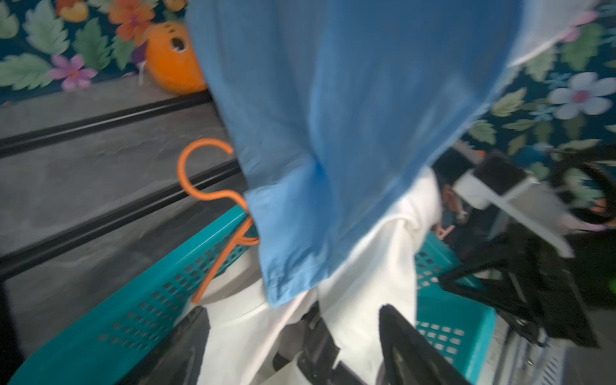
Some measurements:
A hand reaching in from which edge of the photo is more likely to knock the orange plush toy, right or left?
left
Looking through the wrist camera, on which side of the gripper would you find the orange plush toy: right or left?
left
